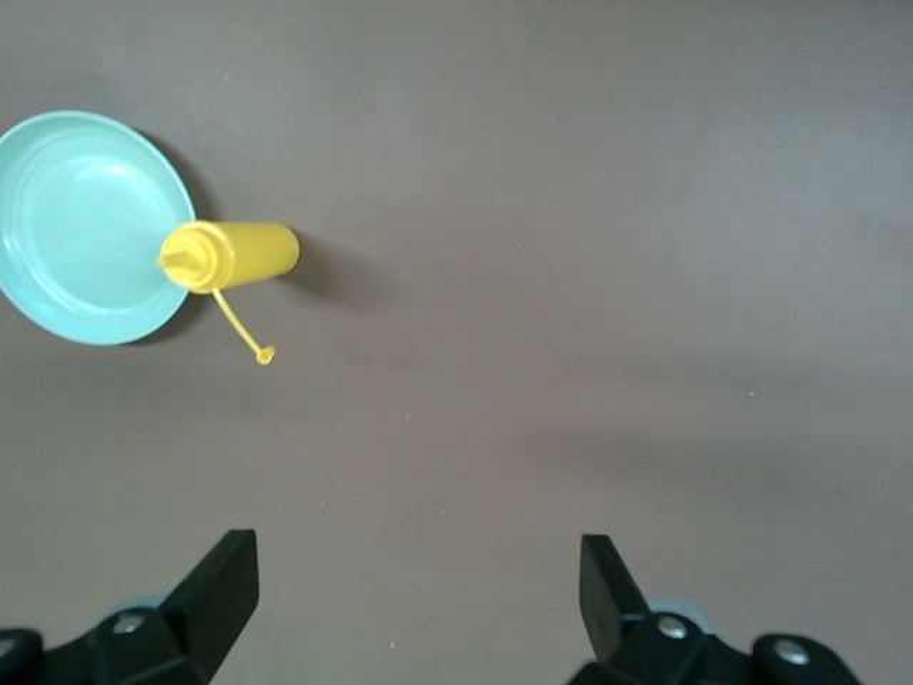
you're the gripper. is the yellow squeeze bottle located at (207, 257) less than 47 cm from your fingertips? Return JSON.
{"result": true}

